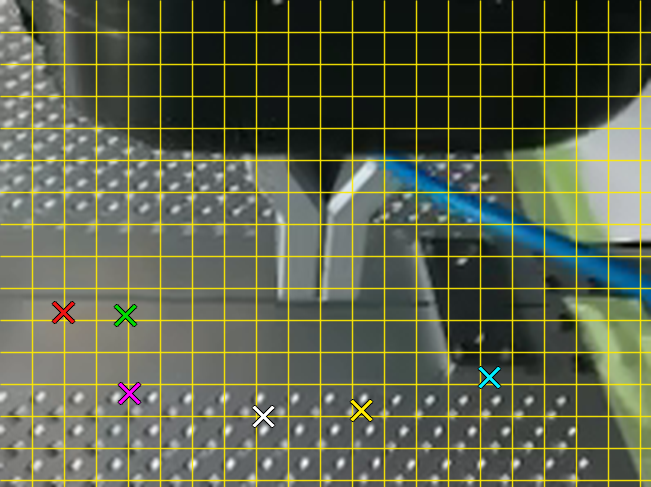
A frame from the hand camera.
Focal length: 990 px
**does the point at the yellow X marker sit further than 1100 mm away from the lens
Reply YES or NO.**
NO

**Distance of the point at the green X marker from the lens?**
about 569 mm

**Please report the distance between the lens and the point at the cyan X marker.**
about 596 mm

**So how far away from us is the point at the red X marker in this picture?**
about 562 mm

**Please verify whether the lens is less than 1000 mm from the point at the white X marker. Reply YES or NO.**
YES

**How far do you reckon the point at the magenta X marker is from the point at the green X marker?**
about 52 mm

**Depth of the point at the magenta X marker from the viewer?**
about 538 mm

